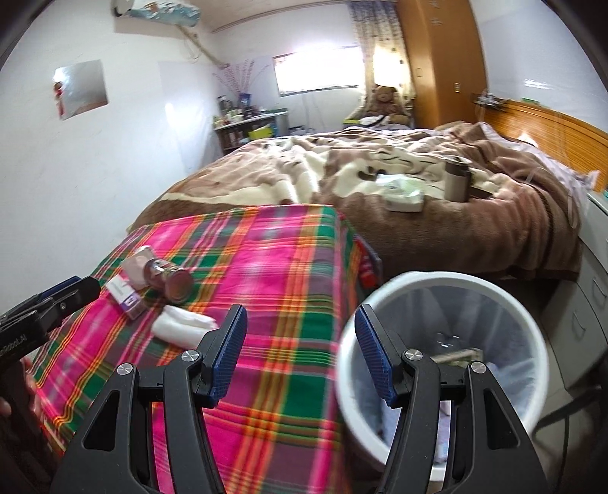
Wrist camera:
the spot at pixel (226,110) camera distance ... 2215 millimetres
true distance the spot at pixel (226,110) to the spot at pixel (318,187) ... 2259 millimetres
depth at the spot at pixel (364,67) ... 1779 millimetres
